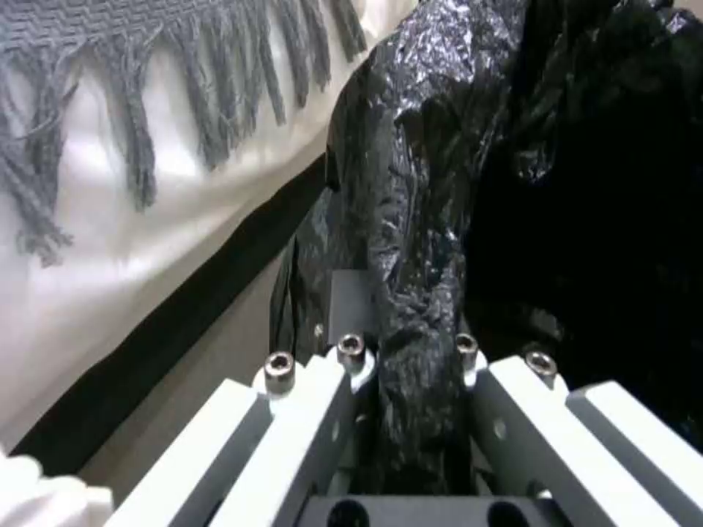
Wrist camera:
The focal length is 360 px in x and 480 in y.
Estimate the camera's range to the crumpled liner seen at (417, 307). Use cm.

It's roughly 9.5 cm from the lens.

which is nearer, the spot at (447, 356) or the spot at (496, 87)

Closer: the spot at (447, 356)

Find the distance between the spot at (228, 308) and the camera. Use cm.

The camera is 41.2 cm from the spot at (228, 308).

distance the crumpled liner seen at (417, 307) and the spot at (496, 87)
Use cm.

Around 6.0 cm, point to point.

The spot at (266, 280) farther than the spot at (209, 296) by? Use cm.

The spot at (266, 280) is 8.3 cm farther back.

From the camera, how far is the spot at (171, 268)? Use cm.

The depth is 31.2 cm.

